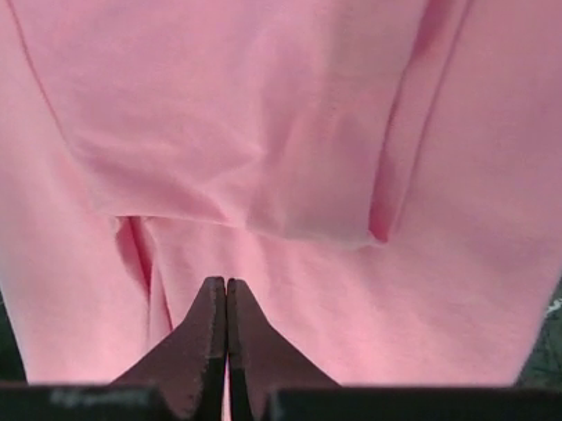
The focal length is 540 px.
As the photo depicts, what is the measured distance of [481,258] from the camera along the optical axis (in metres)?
0.149

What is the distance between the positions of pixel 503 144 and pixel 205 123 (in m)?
0.085

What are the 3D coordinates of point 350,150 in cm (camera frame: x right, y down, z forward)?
(1.9, -1.7, 15.2)

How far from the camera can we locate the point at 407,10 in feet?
0.425

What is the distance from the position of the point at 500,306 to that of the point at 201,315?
8.7 cm

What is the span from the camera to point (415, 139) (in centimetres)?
14.3

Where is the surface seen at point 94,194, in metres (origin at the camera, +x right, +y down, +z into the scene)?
(-0.065, -0.006, 0.185)

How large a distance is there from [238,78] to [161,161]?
4.1 cm

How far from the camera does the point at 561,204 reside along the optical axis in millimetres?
135

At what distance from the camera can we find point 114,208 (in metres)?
0.183

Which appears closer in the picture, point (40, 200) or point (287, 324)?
point (287, 324)

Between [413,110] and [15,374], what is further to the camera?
[15,374]

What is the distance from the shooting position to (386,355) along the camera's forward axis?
16.9 centimetres

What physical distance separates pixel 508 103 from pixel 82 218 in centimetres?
15.2

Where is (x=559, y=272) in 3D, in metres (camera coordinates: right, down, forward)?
(0.070, 0.015, 0.142)

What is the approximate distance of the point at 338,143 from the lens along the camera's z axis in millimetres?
153

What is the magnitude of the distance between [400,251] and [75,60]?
0.124 metres

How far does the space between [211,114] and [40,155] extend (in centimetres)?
8.0

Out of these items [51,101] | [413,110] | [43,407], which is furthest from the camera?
[51,101]

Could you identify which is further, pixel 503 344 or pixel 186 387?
pixel 503 344

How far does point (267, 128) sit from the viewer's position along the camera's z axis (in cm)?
16.0

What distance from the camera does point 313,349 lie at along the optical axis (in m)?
0.179

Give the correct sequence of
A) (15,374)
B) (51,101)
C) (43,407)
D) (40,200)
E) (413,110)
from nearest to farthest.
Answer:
1. (43,407)
2. (413,110)
3. (51,101)
4. (40,200)
5. (15,374)
